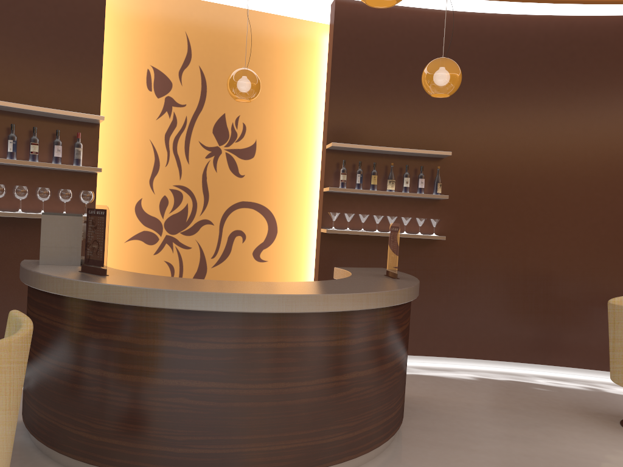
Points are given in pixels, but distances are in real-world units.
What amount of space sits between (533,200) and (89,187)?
4450mm

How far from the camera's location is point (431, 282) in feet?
19.0

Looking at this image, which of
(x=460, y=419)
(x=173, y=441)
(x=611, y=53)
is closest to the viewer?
(x=173, y=441)

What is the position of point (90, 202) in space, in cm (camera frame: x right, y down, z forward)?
(-193, -27, 470)

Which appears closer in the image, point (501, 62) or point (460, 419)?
point (460, 419)

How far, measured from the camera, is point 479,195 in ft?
18.9

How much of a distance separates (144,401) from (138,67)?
13.0 ft

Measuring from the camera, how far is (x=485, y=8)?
5805 mm

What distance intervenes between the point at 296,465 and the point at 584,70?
195 inches

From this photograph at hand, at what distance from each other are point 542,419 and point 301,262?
3.05m

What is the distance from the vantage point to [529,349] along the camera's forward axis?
578 cm

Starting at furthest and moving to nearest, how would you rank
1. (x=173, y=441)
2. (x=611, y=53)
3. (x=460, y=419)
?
1. (x=611, y=53)
2. (x=460, y=419)
3. (x=173, y=441)

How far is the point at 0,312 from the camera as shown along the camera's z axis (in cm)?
451

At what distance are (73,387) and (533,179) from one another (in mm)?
4801

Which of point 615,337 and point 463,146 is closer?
point 615,337

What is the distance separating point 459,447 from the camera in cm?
371

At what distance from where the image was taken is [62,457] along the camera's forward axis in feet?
10.2

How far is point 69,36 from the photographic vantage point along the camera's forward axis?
4686 millimetres

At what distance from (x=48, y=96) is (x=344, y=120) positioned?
2790 mm

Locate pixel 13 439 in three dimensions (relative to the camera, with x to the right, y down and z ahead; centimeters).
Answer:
(-123, 85, 222)

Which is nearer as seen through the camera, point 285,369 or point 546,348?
point 285,369

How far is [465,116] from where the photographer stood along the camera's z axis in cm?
575

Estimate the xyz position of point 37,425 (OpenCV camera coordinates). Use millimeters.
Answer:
(-1641, 1149, 3230)
